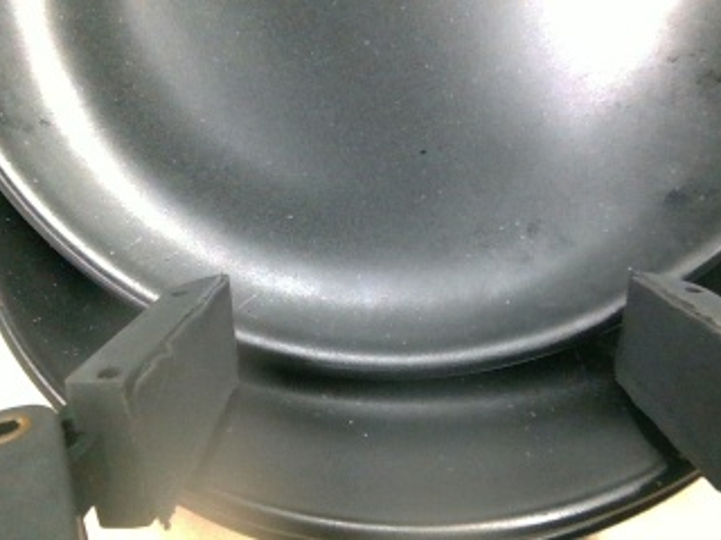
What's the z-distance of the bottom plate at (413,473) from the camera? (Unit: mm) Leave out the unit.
86
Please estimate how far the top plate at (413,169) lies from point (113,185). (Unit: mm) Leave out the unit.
64
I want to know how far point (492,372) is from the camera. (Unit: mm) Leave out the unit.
91
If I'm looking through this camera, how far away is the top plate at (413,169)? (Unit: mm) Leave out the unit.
111
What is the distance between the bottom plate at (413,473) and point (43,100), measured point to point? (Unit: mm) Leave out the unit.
106
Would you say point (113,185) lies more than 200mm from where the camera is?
no
